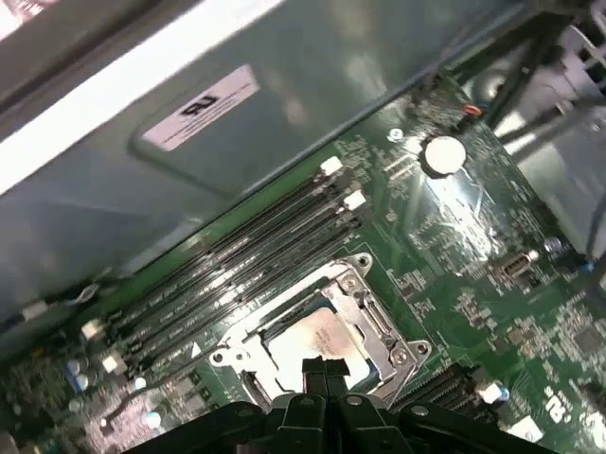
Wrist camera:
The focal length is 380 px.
Depth reading at the spot at pixel (558, 130), in meters? No need to be exact. Use a full sentence.
Answer: The depth of the spot at pixel (558, 130) is 0.21 meters.
Which one is more in the foreground, the spot at pixel (351, 338) or the spot at pixel (256, 45)? Use a full sentence.
Answer: Comparing the spot at pixel (351, 338) with the spot at pixel (256, 45), the nearer to the camera is the spot at pixel (256, 45).
Give me the depth of the spot at pixel (568, 380). Give it in meters. No need to be exact. Use a full sentence.
Answer: From where the picture was taken, the spot at pixel (568, 380) is about 0.20 meters away.
Estimate how far from the lens the spot at pixel (95, 388) is. Give it in meters. No need to be exact. Use a full sentence.
Answer: Looking through the camera, the spot at pixel (95, 388) is about 0.21 meters away.
